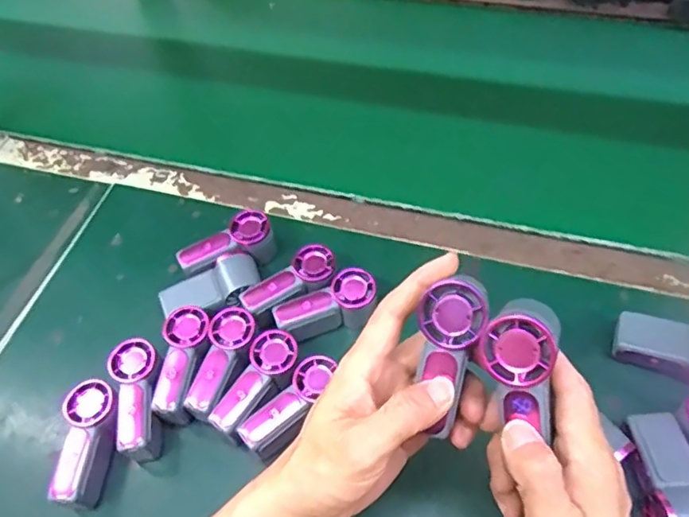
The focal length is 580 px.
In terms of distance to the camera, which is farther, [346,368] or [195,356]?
[195,356]

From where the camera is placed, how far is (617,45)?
82.4cm

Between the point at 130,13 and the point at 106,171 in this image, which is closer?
the point at 106,171

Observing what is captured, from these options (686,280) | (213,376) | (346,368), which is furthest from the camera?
(686,280)

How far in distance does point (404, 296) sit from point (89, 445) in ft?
0.949

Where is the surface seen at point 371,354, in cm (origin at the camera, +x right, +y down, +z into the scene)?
(1.6, 5.6, 34.1)

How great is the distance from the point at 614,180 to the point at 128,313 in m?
0.545

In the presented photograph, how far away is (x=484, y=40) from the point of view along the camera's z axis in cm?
86.7

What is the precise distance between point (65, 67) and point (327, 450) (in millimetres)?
782

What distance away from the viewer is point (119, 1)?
947 mm

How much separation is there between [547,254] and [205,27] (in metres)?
0.666

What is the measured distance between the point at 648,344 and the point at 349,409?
296mm

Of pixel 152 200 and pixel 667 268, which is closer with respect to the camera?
pixel 667 268

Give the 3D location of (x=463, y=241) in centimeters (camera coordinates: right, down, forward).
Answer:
(12.0, -1.7, 58.3)

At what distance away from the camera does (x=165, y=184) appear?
0.662 metres

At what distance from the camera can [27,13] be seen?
101.2 centimetres

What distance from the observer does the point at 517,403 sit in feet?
1.048

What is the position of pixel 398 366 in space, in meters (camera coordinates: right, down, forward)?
(0.033, 0.067, 0.360)

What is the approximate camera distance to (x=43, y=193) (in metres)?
0.669

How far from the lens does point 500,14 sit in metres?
0.845

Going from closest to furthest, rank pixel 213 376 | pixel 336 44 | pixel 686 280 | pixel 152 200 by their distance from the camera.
1. pixel 213 376
2. pixel 686 280
3. pixel 152 200
4. pixel 336 44

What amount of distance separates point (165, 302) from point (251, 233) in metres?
0.103

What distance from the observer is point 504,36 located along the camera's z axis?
859mm
